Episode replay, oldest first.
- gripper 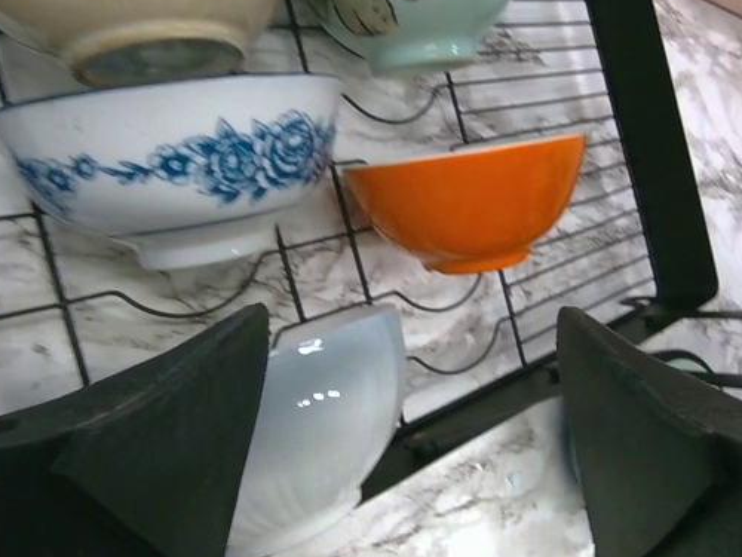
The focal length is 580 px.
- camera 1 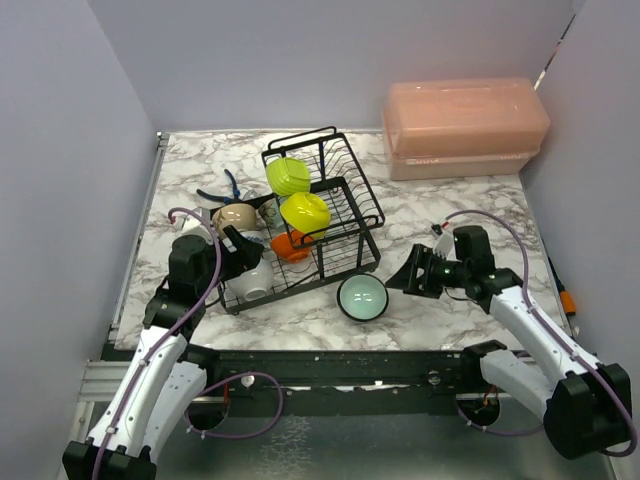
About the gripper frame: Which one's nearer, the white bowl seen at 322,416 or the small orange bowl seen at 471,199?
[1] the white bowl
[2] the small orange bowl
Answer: [1] the white bowl
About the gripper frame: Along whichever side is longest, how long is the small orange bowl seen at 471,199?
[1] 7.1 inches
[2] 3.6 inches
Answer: [2] 3.6 inches
